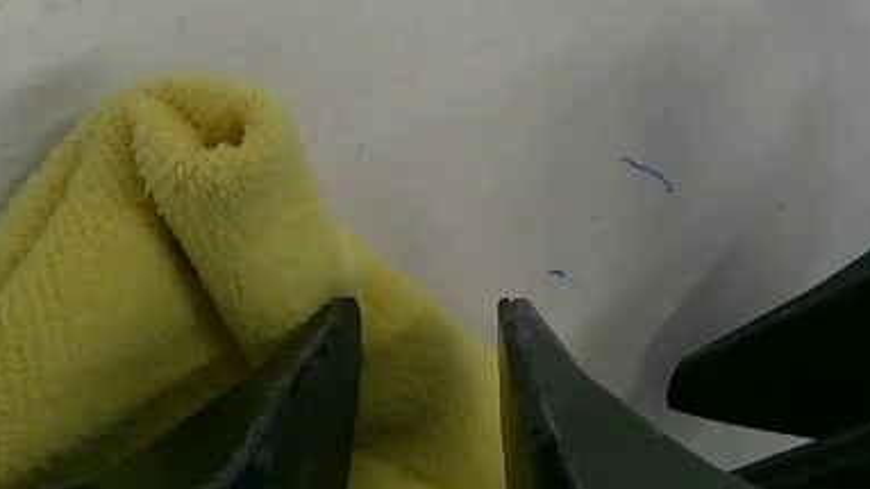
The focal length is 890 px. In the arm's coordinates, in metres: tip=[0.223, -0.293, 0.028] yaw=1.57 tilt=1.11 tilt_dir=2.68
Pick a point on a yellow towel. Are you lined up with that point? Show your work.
Yellow towel: at (173, 242)
Spot straight below the gripper: (402, 312)
Error right in the picture ≈ -0.042 m
Error up in the picture ≈ 0.012 m
Picture right, in the arm's axes = (cos(yaw), sin(yaw)) = (cos(1.57), sin(1.57)) = (0.001, 1.000)
Picture up, in the arm's axes = (-sin(yaw), cos(yaw)) = (-1.000, 0.001)
Move = error right * picture right + error up * picture up = -0.042 * (0.001, 1.000) + 0.012 * (-1.000, 0.001) = (-0.012, -0.042) m
New position = tip + move = (0.223, -0.293) + (-0.012, -0.042) = (0.211, -0.335) m
Length of the move = sqrt((-0.012)^2 + (-0.042)^2) = 0.044 m
Lined up (within 0.02 m)? 0.044 >= 0.02, so no
